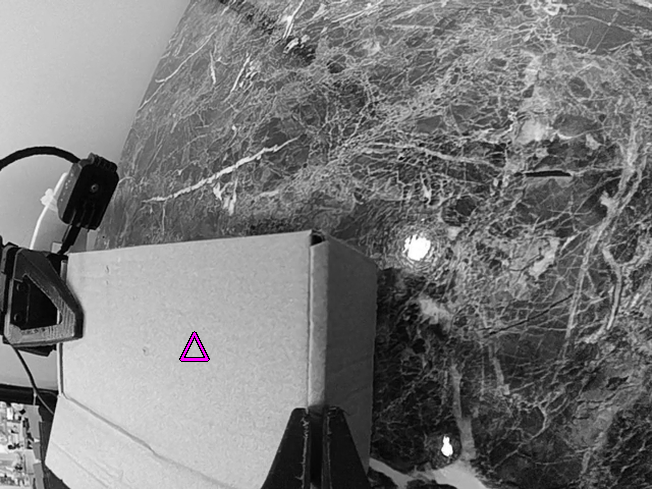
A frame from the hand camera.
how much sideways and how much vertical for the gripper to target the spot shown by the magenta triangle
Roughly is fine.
4cm to the left, 0cm up.
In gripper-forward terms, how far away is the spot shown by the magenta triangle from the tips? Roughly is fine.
About 3cm.
